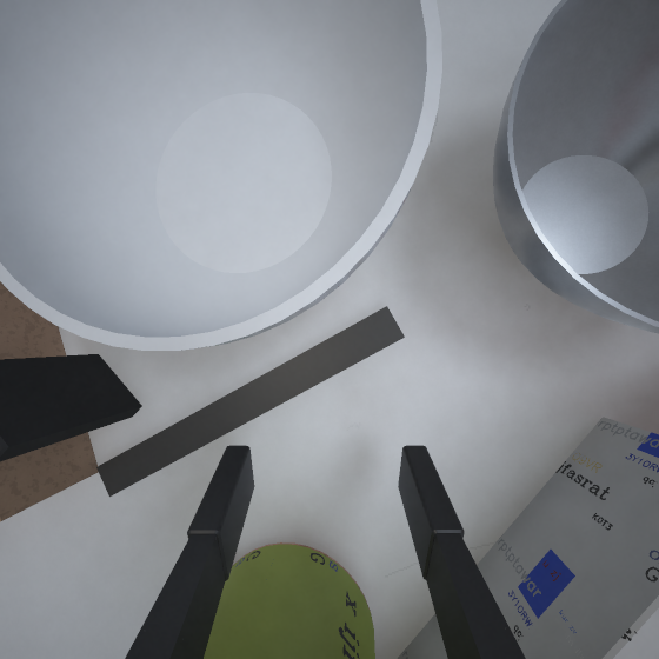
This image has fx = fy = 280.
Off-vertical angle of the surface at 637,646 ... 90 deg
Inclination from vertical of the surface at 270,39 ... 46 deg
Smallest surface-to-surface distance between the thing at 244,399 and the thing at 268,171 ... 2.6 cm
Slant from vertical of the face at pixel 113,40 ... 29 deg
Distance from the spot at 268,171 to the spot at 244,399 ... 11.1 cm
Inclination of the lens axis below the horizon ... 83 deg
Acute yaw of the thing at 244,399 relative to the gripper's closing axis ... 29 deg
